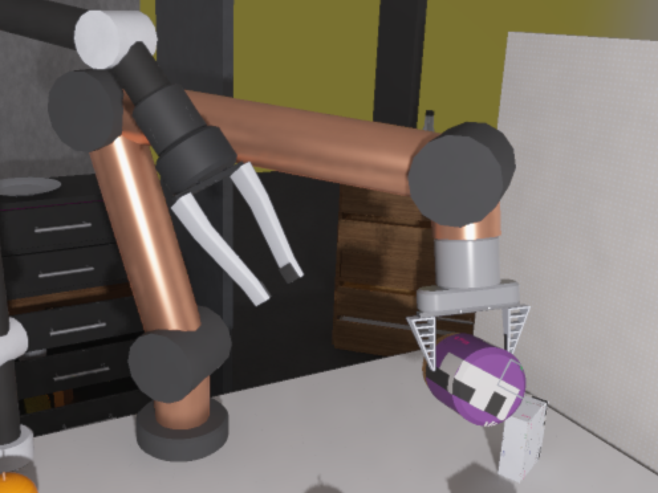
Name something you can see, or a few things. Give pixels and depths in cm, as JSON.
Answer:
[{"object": "box", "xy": [523, 438], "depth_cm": 95.4}, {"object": "jar", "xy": [475, 379], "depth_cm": 79.4}]

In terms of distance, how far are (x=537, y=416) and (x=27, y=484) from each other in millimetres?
635

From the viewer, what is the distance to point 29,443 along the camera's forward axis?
3.083ft

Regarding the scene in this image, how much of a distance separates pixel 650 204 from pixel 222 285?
1329mm

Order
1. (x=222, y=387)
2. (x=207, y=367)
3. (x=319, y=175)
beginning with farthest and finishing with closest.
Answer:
(x=222, y=387) > (x=207, y=367) > (x=319, y=175)

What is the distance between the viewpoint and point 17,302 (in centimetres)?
225.4

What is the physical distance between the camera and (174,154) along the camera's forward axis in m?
0.671

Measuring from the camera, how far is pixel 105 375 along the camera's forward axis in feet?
7.110

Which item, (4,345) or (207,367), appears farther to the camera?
(207,367)

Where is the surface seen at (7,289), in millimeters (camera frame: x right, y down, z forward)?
(-925, 124, 2061)

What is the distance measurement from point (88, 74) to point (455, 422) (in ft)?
2.323

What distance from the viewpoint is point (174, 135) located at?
678 mm

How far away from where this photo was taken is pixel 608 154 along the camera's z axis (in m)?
1.096

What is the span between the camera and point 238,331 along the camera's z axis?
2913 mm

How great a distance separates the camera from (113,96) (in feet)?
2.809

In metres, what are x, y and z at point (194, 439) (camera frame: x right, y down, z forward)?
(-0.178, 0.255, 0.964)

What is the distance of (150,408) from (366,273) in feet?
5.709

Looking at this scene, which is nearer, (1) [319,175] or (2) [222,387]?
(1) [319,175]
